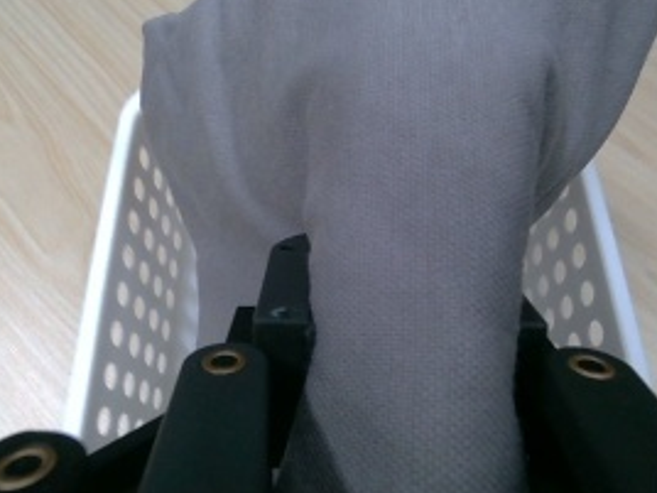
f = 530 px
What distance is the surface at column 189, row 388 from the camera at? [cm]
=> Close to 6.5 centimeters.
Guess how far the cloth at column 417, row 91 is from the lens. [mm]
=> 79 millimeters.
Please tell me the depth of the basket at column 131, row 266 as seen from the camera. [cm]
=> 19.2 centimeters.
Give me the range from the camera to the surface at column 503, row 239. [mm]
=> I'd say 75 millimeters.
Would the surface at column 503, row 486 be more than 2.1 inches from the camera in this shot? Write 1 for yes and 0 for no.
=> 1
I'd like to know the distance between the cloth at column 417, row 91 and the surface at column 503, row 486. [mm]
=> Roughly 55 millimeters.
